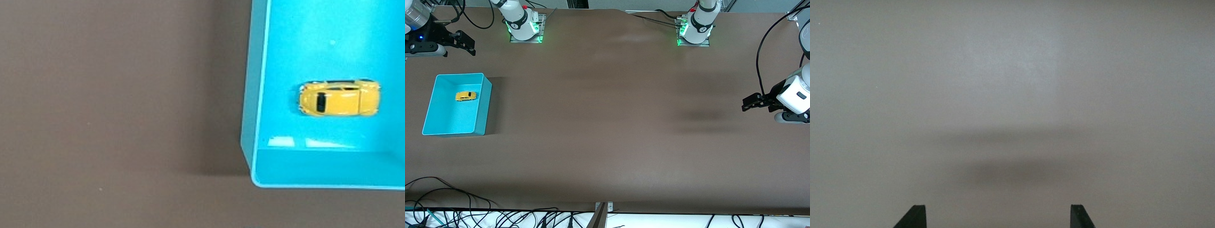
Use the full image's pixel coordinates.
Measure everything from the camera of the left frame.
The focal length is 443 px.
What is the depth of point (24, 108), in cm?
59.2
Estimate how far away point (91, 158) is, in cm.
60.7
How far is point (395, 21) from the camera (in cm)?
57.5
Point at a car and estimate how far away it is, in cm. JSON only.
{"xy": [339, 98], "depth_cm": 55.9}
